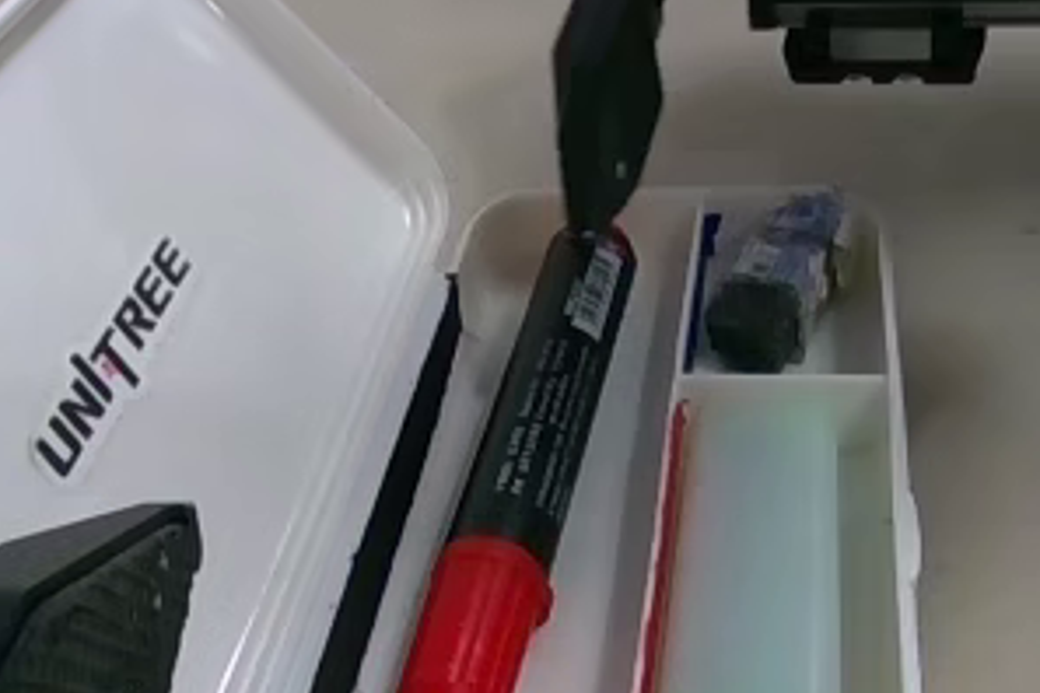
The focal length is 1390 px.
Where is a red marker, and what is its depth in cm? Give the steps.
Pixel: (488, 596)
Opposite edges: (469, 476), (565, 508)
Span in pixels = √((565 − 469)² + (508 − 476)²) = 101 px
True span ≈ 1.7 cm
Depth = focal length × true span ÷ span in pixels = 1390 × 1.7 ÷ 101 = 23.4 cm
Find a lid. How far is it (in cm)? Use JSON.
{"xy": [117, 264], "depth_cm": 22.4}
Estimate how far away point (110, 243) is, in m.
0.224
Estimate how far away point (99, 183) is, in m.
0.228
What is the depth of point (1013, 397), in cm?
25.9
